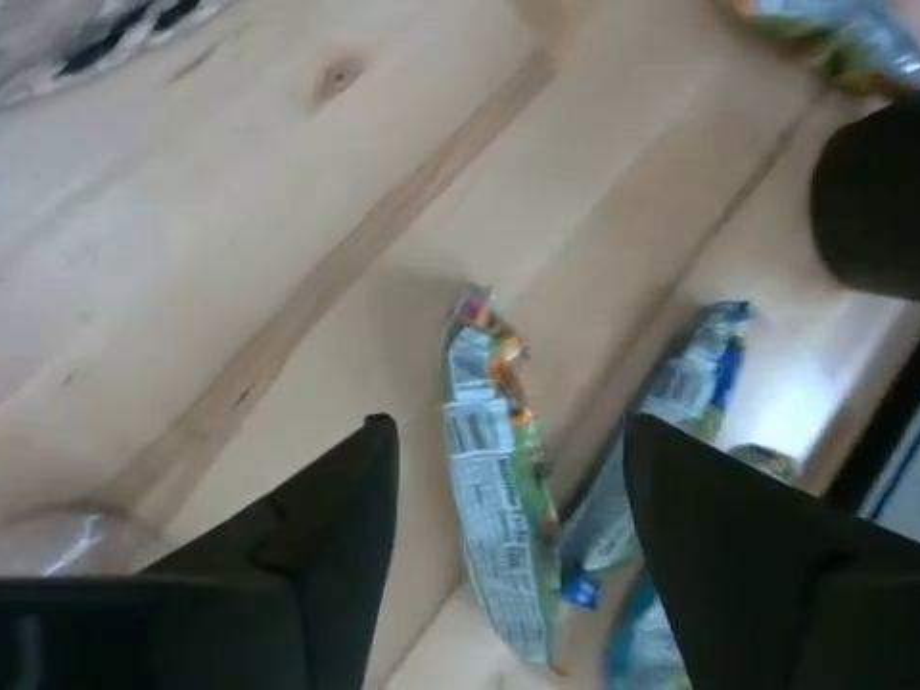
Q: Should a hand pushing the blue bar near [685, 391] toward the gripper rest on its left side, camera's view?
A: no
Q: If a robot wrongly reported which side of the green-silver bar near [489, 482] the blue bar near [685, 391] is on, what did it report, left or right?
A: left
